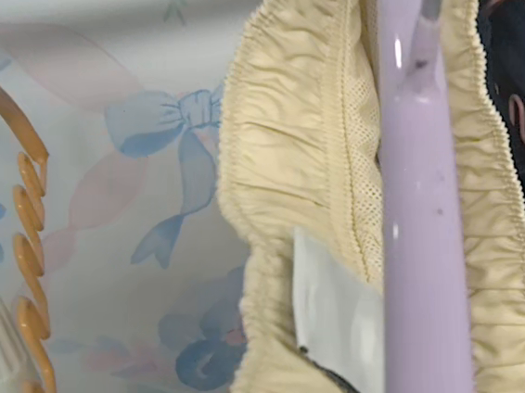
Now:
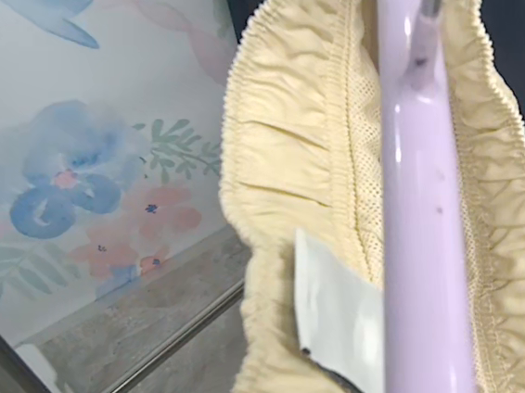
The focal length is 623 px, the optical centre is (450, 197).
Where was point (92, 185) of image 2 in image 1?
hidden
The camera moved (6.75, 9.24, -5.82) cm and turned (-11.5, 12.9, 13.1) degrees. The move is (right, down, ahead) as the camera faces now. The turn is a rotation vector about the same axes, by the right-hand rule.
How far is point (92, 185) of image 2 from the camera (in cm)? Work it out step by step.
Match in image 1: hidden, so can't triangulate
Estimated depth ≈ 67.9 cm
